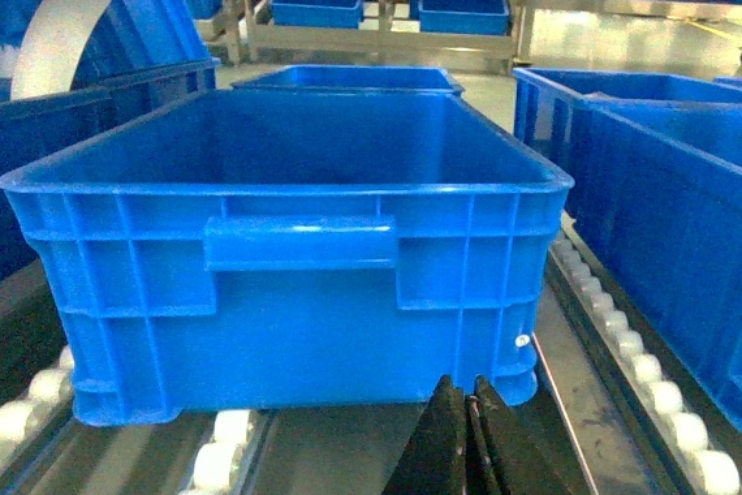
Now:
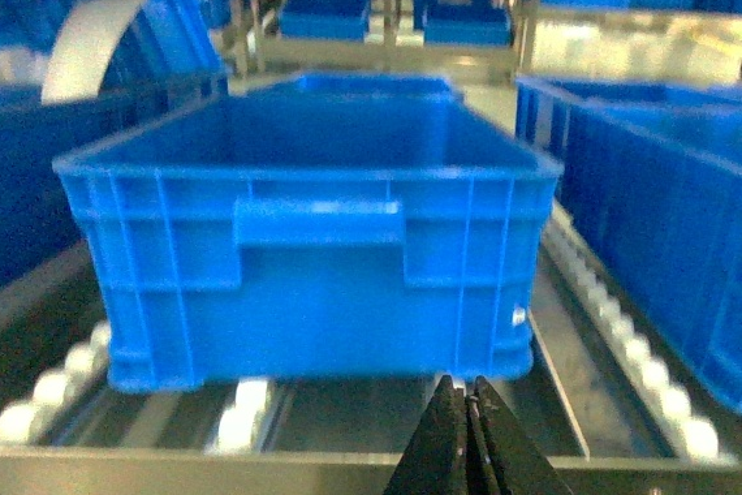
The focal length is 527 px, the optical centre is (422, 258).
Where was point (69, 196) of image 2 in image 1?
[19, 215]
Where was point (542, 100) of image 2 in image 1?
[542, 95]
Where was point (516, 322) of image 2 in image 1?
[519, 346]
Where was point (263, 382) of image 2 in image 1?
[244, 412]
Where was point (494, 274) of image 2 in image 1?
[496, 295]
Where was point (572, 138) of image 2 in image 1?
[574, 136]
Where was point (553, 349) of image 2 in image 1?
[560, 376]
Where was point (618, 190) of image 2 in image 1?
[626, 193]
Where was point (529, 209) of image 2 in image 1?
[535, 224]
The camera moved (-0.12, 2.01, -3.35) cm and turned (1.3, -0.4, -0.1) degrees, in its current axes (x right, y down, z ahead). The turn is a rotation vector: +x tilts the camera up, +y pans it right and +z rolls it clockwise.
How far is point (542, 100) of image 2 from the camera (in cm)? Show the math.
In image 1: (542, 95)
Lens distortion: small
Without the rotation = (542, 95) rotated by (-1.3, 0.4, 0.1) degrees = (545, 108)
Parallax in y = 108 − 100 = 8 px, too small to triangulate
Depth ≈ 91.3 cm
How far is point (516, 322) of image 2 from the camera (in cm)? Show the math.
In image 1: (519, 346)
Lens distortion: small
Without the rotation = (519, 346) rotated by (-1.3, 0.4, 0.1) degrees = (523, 359)
Parallax in y = 359 − 322 = 37 px
Pixels from centre = 359 − 258 = 101 px
Depth = (focal length × move down − pixels from centre × move ahead) / parallax = (527 × 2.01 − 101 × (-3.35)) / 37 = (1059.27 − (-338.35)) / 37 = 1397.62 / 37 = 37.8 cm
